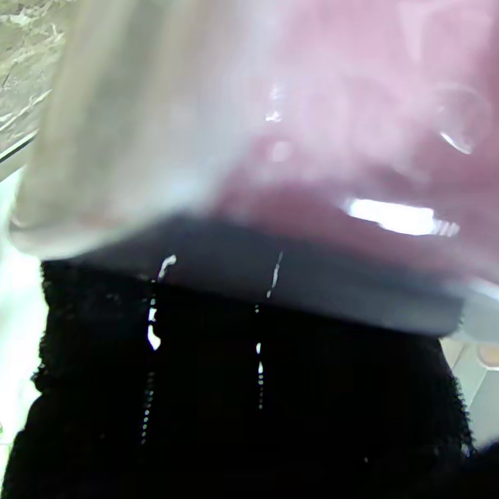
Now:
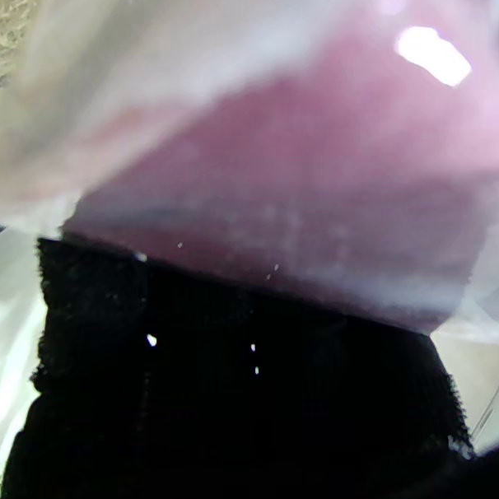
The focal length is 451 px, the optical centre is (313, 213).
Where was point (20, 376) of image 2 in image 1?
out of view
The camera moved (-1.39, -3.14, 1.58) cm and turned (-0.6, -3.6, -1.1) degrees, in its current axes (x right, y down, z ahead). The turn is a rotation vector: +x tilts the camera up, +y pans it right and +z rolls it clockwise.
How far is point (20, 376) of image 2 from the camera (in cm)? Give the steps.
Same point in image 1: out of view, so can't triangulate
Depth by eye ≈ 46.8 cm
